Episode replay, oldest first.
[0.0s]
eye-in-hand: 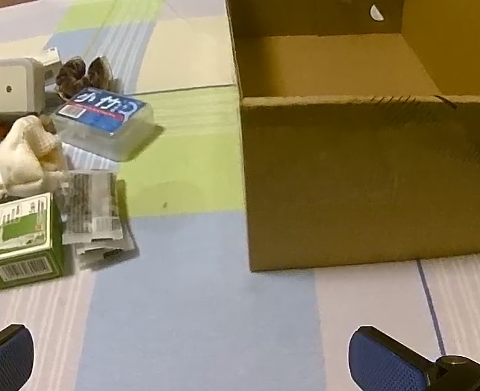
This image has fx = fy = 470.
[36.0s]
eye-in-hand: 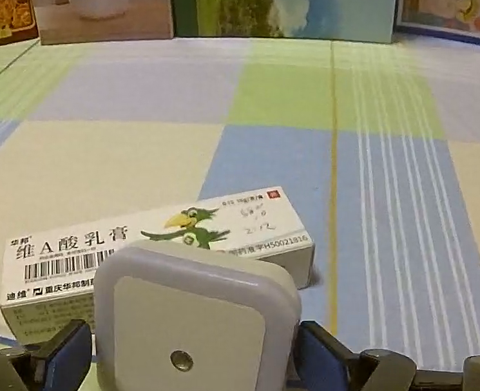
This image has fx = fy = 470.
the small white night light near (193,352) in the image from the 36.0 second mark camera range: 141 millimetres.
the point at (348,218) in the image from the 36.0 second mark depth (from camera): 240 millimetres.
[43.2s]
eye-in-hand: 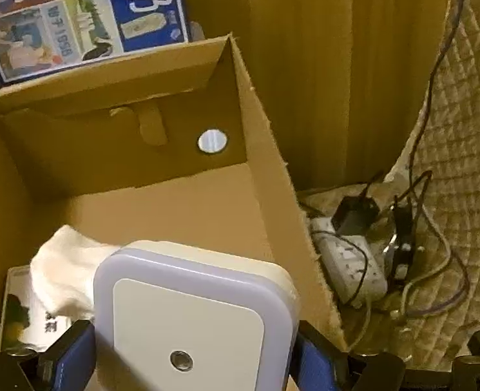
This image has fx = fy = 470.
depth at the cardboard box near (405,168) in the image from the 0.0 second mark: 258 millimetres.
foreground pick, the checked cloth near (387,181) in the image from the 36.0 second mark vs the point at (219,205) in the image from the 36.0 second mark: The point at (219,205) in the image from the 36.0 second mark.
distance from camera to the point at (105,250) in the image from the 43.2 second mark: 322 millimetres.
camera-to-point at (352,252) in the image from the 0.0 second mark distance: 307 millimetres.
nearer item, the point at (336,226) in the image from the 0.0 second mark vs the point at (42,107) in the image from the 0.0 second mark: The point at (336,226) in the image from the 0.0 second mark.
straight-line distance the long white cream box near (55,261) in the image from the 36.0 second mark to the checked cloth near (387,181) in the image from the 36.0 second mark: 180 millimetres.
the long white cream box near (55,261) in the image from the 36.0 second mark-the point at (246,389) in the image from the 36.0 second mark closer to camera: The point at (246,389) in the image from the 36.0 second mark.
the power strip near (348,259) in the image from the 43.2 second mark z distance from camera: 711 millimetres.
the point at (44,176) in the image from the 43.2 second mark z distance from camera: 414 millimetres.
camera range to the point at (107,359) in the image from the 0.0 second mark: 273 millimetres.
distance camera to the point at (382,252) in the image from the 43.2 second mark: 718 millimetres.
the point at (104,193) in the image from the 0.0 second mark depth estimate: 345 millimetres.
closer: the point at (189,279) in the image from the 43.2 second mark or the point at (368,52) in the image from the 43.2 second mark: The point at (189,279) in the image from the 43.2 second mark.
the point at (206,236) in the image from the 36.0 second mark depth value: 193 millimetres.
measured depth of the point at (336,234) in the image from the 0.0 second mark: 294 millimetres.
